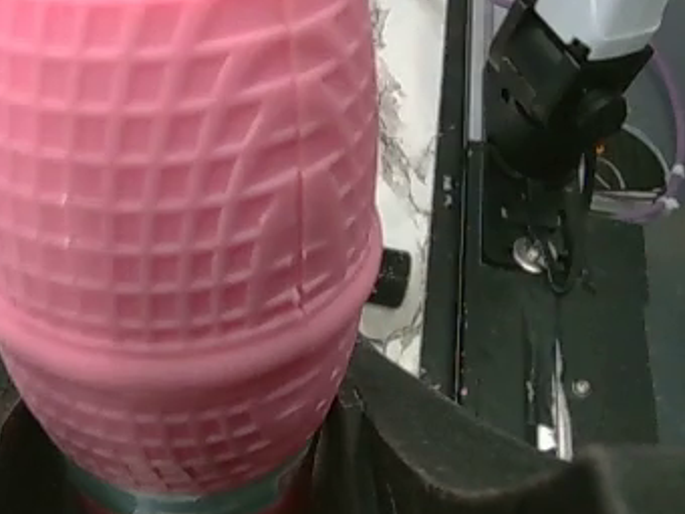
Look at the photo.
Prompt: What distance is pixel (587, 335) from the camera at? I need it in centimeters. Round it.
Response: 56 centimeters

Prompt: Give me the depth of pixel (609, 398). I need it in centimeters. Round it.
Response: 53 centimeters

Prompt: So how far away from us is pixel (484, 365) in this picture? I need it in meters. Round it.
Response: 0.54 meters

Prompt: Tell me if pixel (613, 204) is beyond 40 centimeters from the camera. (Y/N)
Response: Y

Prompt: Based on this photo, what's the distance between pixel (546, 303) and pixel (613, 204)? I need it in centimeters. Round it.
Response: 11 centimeters

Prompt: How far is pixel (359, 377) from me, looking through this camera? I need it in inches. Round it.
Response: 4 inches

